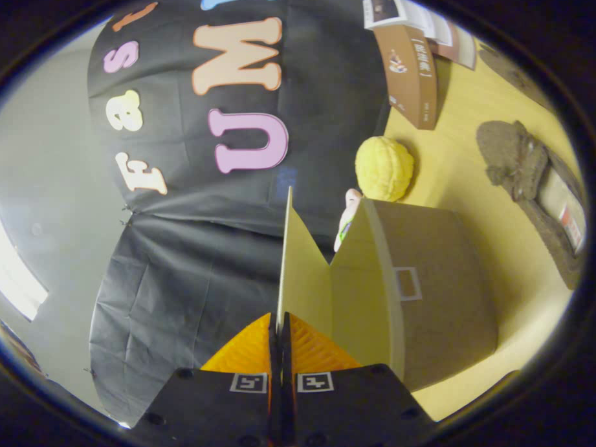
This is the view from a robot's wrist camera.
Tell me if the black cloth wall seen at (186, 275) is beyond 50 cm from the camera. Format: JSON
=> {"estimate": true}
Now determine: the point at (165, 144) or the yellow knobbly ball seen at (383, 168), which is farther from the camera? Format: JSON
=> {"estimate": "point at (165, 144)"}
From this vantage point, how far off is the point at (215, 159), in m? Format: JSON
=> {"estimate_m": 0.826}
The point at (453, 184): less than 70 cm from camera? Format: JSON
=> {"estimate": true}
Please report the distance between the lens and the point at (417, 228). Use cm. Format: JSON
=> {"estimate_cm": 21.7}
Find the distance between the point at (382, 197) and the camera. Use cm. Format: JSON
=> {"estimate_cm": 42.4}
